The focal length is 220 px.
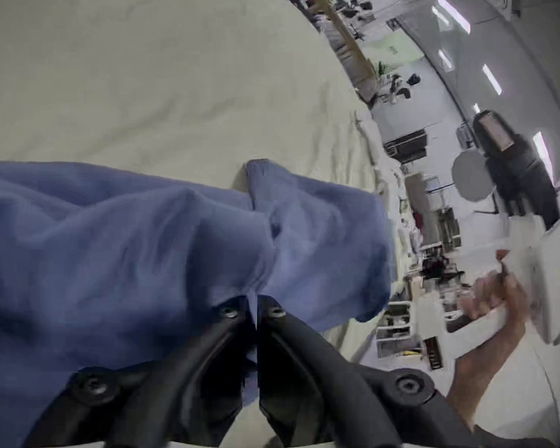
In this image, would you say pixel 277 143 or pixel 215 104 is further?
pixel 277 143

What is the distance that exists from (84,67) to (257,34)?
25.4cm

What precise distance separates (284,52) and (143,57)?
261mm

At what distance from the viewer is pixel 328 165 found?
0.29 metres

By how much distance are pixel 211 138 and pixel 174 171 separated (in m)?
0.04

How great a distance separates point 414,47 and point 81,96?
19.070ft

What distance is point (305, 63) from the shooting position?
13.36 inches

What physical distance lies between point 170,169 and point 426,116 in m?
5.86

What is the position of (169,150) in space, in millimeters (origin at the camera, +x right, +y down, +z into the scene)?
(-64, -43, 111)

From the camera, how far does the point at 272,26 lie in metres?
0.27

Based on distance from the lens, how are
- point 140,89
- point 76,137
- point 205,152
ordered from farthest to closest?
point 205,152
point 140,89
point 76,137

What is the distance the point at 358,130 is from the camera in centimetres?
50.6

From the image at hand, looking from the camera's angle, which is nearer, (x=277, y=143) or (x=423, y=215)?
(x=277, y=143)

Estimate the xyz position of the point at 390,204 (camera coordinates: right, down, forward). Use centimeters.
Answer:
(27.7, -4.2, 50.5)

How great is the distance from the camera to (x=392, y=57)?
11.382ft

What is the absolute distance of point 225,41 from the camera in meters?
0.16

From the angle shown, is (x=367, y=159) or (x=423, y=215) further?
(x=423, y=215)

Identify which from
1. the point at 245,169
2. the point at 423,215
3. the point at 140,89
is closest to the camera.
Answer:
the point at 140,89

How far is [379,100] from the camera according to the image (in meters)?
3.38

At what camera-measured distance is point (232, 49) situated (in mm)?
171

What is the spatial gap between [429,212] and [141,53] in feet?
12.18

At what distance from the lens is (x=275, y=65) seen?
0.786ft

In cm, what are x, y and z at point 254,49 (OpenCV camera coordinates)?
(-2.4, -21.3, 20.7)
